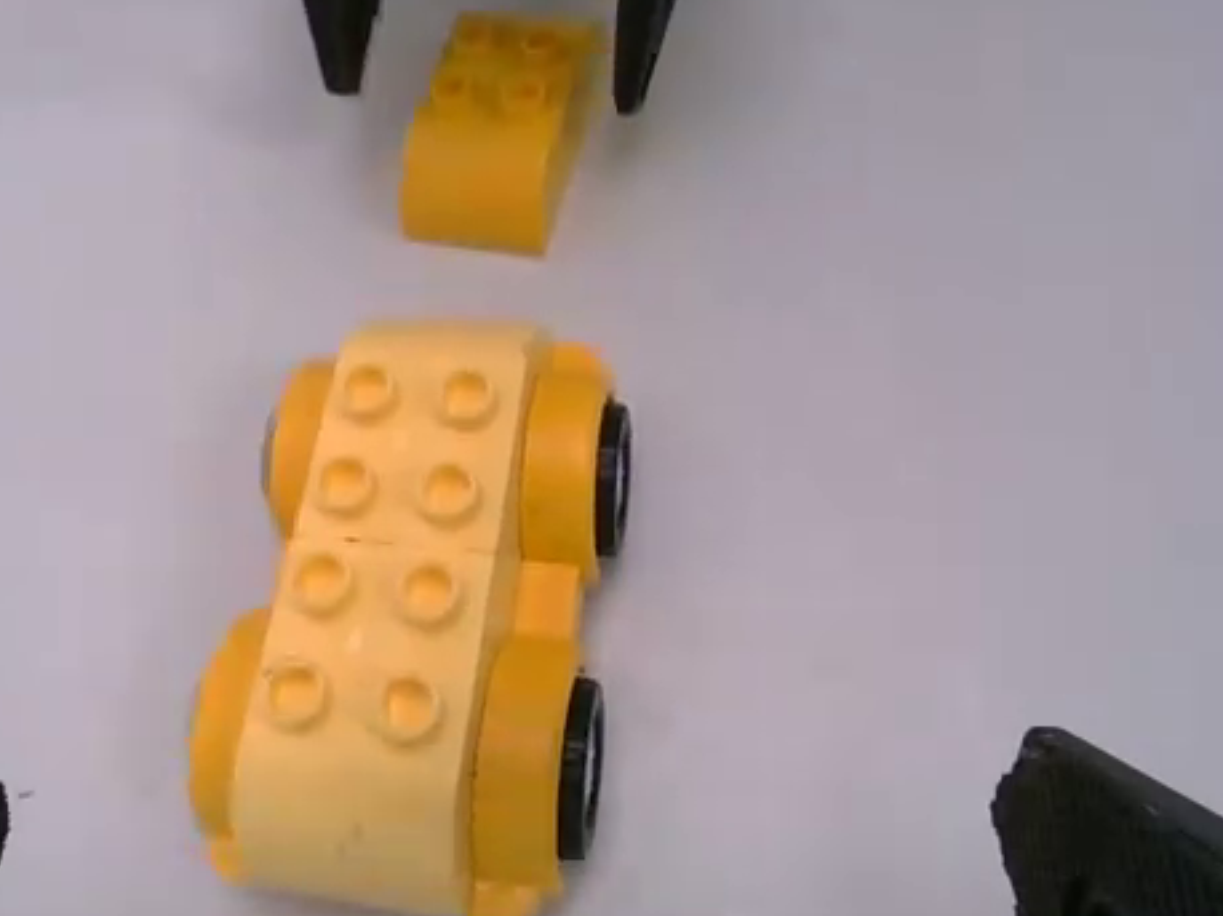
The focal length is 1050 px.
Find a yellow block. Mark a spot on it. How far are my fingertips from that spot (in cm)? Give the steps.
Where the fingertips would meet: pixel (495, 783), depth ≈ 9.5 cm
Yellow block: pixel (500, 126), depth ≈ 21.7 cm
Forward = object depth - fingertip depth = 21.7 - 9.5 = 12.2 cm
Right of the fingertips ≈ 0.2 cm
Down from the fingertips ≈ -9.2 cm
Straight-line distance = √(forward² + right² + down²) = √(12.2² + 0.2² + (-9.2)²) = 15.3 cm
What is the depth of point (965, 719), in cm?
16.7
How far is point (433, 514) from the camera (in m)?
0.152
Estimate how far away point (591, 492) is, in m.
0.164
